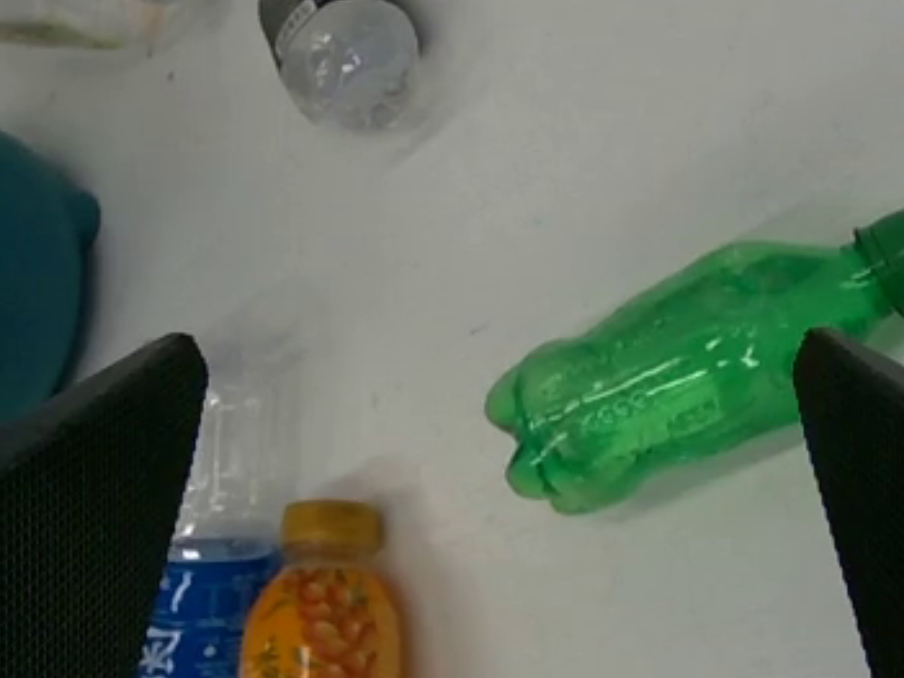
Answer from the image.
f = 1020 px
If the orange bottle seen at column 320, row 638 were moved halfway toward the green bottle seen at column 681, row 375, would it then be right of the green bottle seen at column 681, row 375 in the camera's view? no
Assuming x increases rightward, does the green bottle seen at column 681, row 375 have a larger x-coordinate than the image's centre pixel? yes
